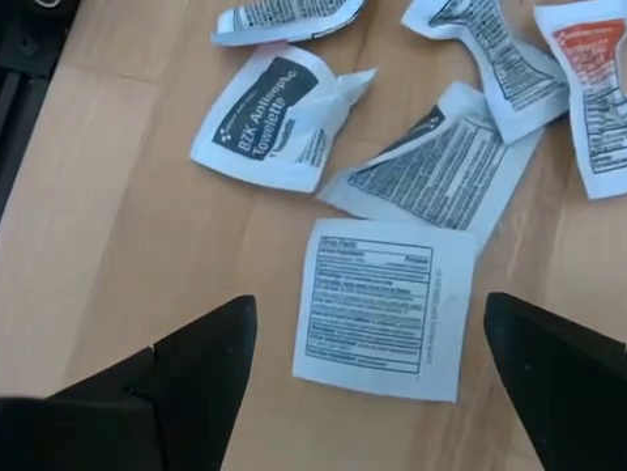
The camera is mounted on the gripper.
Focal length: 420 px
pixel (x=315, y=33) depth from viewpoint:
5 in
pixel (x=376, y=135) compared to pixel (x=156, y=351), nearer:
pixel (x=156, y=351)
pixel (x=551, y=293) depth estimate:
5 in
